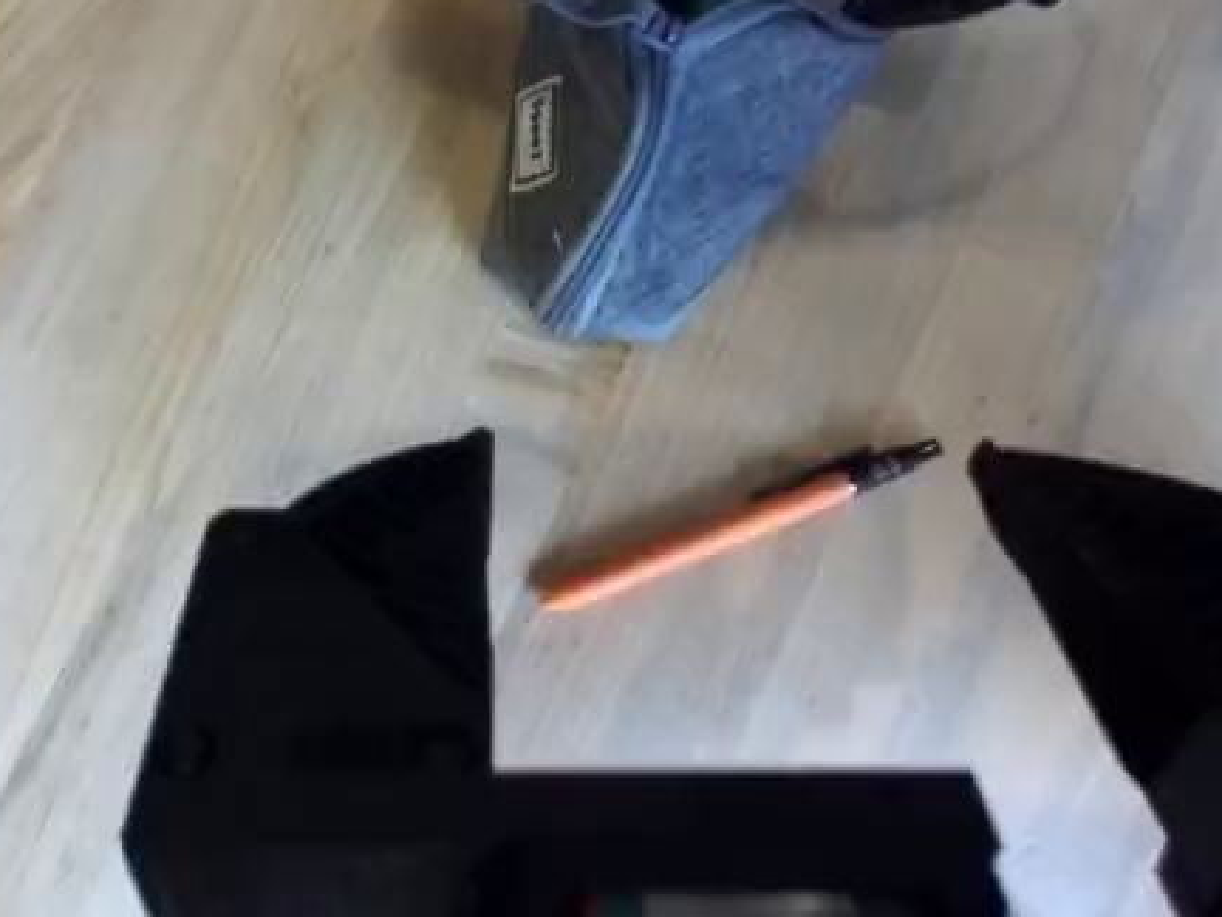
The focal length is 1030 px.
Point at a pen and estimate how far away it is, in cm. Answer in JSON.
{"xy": [736, 527], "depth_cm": 36.1}
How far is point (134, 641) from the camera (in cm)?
37.5
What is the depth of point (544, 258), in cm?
32.8
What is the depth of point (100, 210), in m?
0.39
